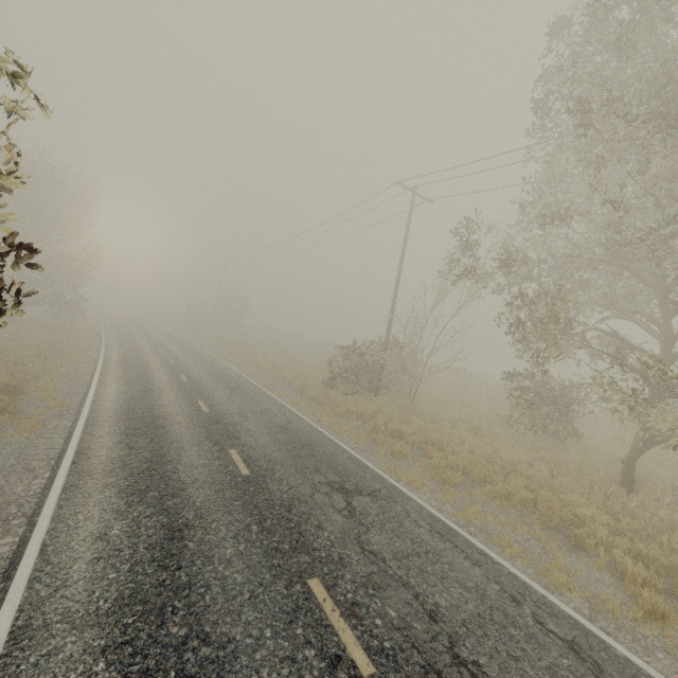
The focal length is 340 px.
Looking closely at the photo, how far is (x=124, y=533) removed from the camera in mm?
5660

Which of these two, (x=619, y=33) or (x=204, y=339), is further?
(x=204, y=339)

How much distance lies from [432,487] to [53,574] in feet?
26.5

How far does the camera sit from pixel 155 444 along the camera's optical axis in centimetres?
914

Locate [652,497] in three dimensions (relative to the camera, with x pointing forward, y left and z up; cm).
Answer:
(977, -902, -456)

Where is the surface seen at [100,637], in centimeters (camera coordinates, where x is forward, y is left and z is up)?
(393, 277, -346)

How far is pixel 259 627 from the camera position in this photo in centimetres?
425

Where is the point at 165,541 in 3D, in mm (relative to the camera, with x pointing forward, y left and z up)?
(5559, 2840, -3326)

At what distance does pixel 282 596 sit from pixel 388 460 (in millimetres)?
6578

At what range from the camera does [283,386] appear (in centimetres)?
1955

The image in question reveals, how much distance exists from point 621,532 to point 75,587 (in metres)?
11.2

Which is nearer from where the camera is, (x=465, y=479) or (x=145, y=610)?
(x=145, y=610)

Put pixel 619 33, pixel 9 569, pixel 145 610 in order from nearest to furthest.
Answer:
pixel 145 610
pixel 9 569
pixel 619 33

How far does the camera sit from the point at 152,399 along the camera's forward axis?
13.0 m

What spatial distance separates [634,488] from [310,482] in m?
10.4

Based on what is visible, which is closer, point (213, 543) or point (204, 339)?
point (213, 543)

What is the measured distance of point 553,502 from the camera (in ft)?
26.7

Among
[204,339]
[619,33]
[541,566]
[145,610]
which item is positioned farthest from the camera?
[204,339]

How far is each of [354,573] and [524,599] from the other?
278cm

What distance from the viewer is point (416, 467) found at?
10.5 meters

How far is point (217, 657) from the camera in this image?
151 inches

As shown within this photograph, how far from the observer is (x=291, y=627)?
4305mm
